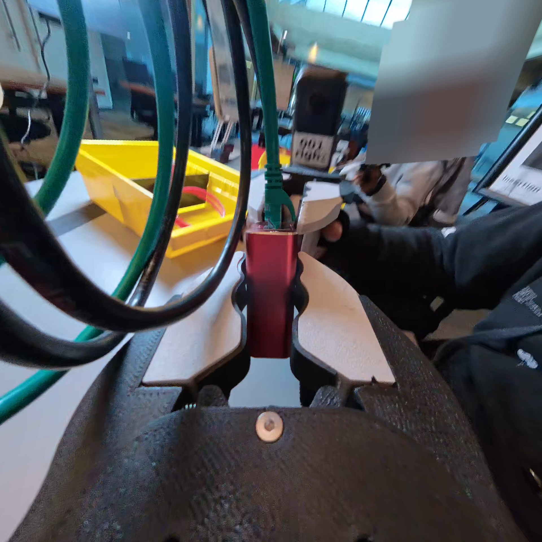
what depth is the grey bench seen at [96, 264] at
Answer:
The camera is 0.323 metres from the grey bench seen at [96, 264].
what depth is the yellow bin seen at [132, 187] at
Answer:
The camera is 0.322 metres from the yellow bin seen at [132, 187].
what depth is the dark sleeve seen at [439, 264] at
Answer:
The camera is 0.361 metres from the dark sleeve seen at [439, 264].
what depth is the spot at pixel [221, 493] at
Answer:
The camera is 0.041 metres from the spot at pixel [221, 493].
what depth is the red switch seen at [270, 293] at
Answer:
The camera is 0.106 metres from the red switch seen at [270, 293].
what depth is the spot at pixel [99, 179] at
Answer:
The camera is 0.385 metres from the spot at pixel [99, 179].
